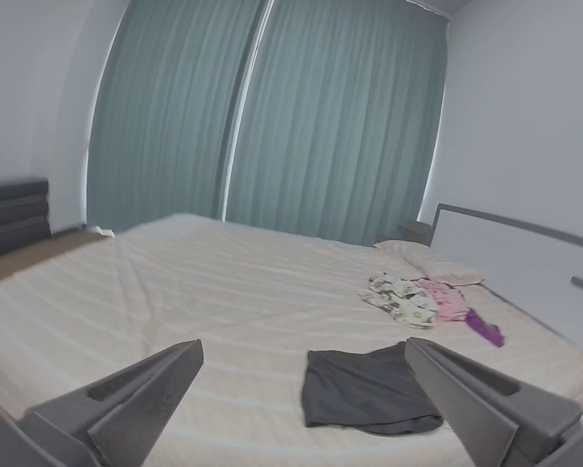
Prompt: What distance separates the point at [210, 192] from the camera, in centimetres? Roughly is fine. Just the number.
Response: 189

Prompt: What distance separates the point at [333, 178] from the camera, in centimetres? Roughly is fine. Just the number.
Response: 188

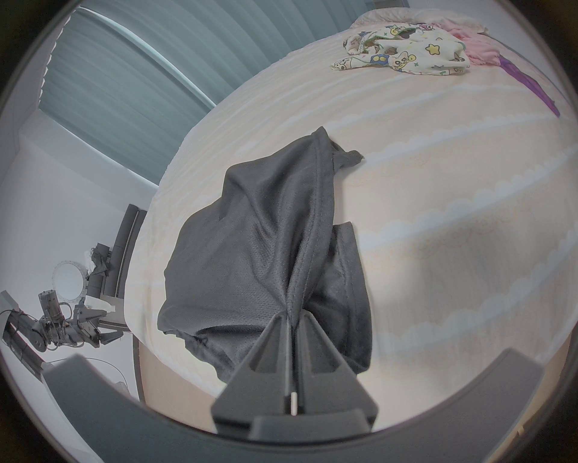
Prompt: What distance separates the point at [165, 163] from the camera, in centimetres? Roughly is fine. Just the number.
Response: 163

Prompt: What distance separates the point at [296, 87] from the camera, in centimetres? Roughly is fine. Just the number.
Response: 30

